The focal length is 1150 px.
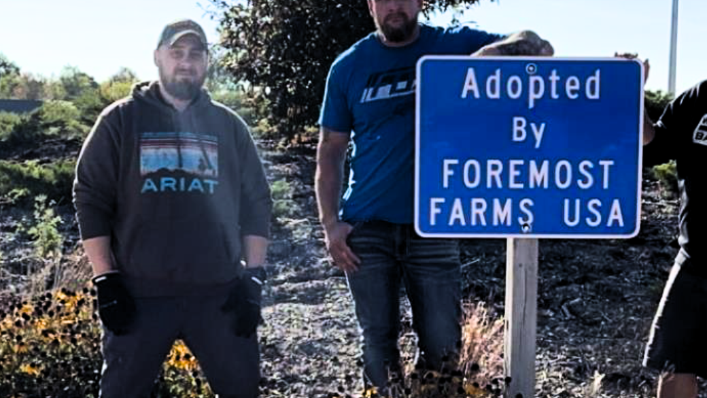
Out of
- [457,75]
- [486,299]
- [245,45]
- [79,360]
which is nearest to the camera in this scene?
[457,75]

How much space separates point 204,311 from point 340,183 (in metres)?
0.63

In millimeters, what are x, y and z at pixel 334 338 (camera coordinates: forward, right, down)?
(5668, -95, 687)

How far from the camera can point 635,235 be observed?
330 centimetres

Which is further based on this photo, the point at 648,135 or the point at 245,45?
the point at 245,45

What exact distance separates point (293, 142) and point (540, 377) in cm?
653

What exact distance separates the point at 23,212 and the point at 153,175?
6.52 metres

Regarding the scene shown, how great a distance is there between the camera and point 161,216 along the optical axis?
3.57 m

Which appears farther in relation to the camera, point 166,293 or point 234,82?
point 234,82

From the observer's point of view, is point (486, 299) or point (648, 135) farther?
point (486, 299)

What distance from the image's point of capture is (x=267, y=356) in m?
5.41

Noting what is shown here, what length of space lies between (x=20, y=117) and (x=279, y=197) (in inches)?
350

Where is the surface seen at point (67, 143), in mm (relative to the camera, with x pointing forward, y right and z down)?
(13983, -3359, -641)

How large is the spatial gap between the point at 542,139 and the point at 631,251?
14.1 feet

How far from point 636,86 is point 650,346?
1034 mm

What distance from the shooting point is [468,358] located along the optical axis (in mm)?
4278

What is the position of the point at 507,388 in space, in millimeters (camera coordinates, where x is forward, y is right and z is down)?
(3440, 466, 573)

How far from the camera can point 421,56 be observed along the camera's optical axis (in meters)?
3.61

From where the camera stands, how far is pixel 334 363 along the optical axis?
5217 mm

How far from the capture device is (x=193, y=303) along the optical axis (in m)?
3.62

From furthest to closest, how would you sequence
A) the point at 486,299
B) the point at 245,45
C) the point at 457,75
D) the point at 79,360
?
the point at 245,45
the point at 486,299
the point at 79,360
the point at 457,75

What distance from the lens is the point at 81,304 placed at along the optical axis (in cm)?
448

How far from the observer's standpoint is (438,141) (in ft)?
10.9
